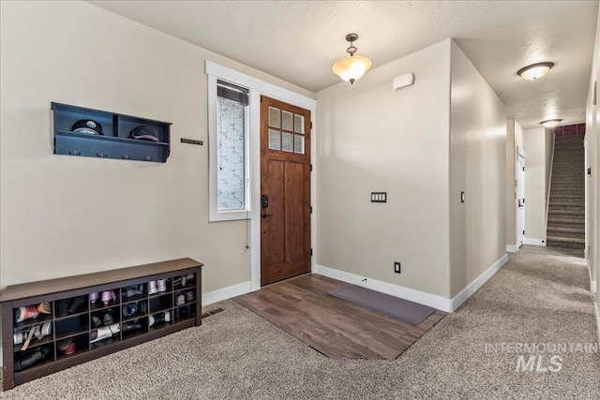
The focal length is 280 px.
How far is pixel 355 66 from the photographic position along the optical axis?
2641 mm

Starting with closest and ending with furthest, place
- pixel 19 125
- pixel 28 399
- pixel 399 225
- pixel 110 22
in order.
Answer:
pixel 28 399, pixel 19 125, pixel 110 22, pixel 399 225

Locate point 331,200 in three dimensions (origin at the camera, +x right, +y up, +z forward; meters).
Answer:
(0.47, 0.00, 4.10)

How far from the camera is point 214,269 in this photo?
3127 millimetres

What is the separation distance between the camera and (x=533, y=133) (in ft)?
21.4

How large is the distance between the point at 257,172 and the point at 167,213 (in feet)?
3.93

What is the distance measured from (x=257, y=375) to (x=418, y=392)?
1.03 meters

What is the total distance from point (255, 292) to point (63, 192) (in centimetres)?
218

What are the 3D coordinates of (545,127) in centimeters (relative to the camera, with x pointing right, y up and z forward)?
(568, 167, 638)

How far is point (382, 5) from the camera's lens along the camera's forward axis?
229 centimetres

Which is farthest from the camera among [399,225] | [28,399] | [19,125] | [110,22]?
[399,225]

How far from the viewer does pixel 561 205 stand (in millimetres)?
6656

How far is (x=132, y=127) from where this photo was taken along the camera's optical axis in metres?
2.55

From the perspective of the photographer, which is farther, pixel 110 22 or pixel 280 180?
pixel 280 180

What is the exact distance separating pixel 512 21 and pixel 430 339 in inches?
115

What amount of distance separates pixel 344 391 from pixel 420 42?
3206mm

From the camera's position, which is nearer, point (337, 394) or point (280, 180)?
point (337, 394)

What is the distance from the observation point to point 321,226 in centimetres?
427

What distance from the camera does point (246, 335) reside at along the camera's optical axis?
7.83 ft

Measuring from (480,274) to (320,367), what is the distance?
2824 mm

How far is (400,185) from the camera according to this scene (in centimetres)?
325

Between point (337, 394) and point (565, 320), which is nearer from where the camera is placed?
point (337, 394)

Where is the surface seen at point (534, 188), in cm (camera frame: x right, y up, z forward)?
(555, 27, 651)
